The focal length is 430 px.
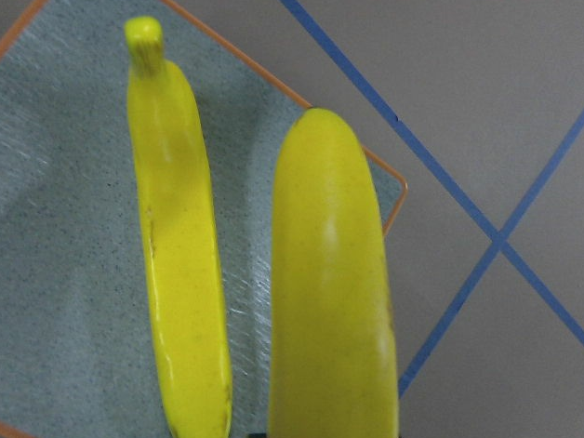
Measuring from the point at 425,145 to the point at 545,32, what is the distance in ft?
0.541

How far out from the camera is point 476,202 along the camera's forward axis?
34.8 centimetres

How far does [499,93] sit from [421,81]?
7.6 centimetres

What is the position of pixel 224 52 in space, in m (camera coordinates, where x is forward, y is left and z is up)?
(0.228, 0.035, 0.088)

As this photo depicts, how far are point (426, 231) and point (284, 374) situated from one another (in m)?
0.234

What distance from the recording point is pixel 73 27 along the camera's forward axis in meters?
0.212

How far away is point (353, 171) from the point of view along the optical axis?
149 mm

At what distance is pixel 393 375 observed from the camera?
0.429 feet

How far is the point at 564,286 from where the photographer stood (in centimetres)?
37.7

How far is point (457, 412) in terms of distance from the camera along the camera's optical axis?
33.8 cm

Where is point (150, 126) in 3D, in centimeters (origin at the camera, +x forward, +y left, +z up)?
(20.2, 6.6, 4.3)

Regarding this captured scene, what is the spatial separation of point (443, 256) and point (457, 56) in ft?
0.524

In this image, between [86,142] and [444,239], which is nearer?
[86,142]

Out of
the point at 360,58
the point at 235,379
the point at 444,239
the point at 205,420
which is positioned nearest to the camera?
the point at 205,420

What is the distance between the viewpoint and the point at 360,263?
13.3cm

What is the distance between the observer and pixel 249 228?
0.796ft

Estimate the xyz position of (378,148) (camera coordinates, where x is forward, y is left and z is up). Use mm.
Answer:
(320, -64, 52)

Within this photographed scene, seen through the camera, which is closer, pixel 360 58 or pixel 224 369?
pixel 224 369

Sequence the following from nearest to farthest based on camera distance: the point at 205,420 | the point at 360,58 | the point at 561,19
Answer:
the point at 205,420 < the point at 360,58 < the point at 561,19

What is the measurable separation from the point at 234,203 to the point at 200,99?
5.8cm

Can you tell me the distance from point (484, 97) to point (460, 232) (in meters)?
0.114

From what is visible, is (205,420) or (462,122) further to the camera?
(462,122)

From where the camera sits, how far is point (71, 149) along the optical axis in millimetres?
218
